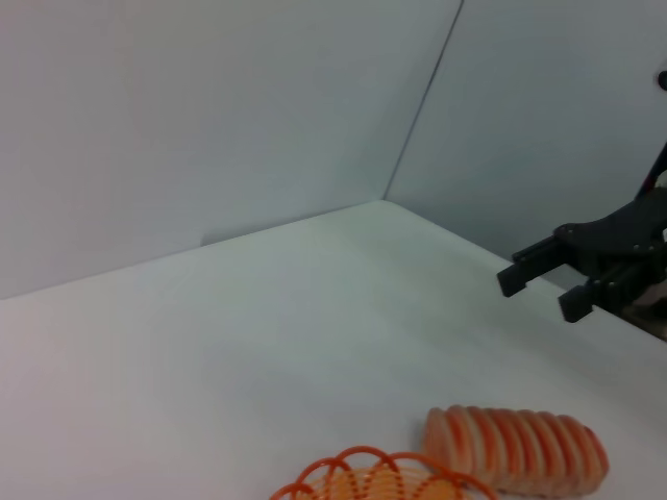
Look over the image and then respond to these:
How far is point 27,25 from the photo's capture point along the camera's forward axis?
351 mm

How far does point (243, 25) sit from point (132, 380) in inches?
10.84

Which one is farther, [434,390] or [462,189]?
[462,189]

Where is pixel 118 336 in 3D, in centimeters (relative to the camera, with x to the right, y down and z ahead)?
(-14.4, 5.8, 44.3)

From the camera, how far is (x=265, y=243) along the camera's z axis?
0.652 metres

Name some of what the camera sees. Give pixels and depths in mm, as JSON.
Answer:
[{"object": "bread", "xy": [516, 448], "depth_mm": 404}]

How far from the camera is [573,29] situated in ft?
2.504

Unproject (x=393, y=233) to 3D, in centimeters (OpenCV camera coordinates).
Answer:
(8.4, -2.4, 79.2)

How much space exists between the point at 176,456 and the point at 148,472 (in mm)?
20

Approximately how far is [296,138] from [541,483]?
384mm

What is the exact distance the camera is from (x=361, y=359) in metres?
0.511

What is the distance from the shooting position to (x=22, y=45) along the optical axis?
0.354 meters

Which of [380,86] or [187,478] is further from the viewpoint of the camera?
[380,86]

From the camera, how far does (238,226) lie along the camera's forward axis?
0.634 meters

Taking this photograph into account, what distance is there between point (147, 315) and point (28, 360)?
9.7 cm

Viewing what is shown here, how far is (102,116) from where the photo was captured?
1.390 feet

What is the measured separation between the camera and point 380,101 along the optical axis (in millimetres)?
747

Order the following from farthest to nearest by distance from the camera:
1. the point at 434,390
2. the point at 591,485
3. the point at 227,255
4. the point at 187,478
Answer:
the point at 227,255 → the point at 434,390 → the point at 591,485 → the point at 187,478
